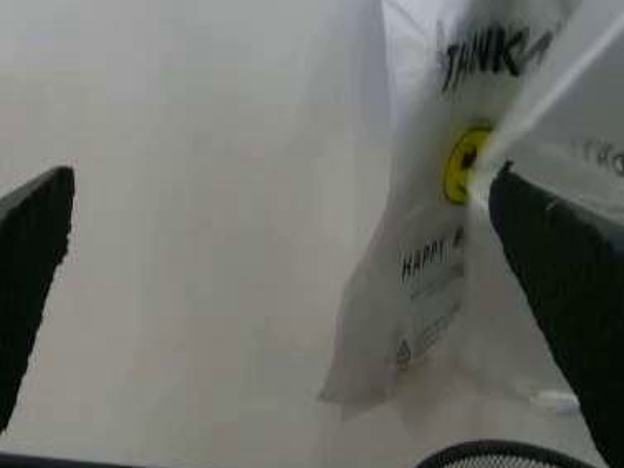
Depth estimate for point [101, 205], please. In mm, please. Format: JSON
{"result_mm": 535}
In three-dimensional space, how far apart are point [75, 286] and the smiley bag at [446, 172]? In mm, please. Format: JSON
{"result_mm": 392}
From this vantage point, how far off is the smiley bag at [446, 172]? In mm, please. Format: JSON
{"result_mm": 526}
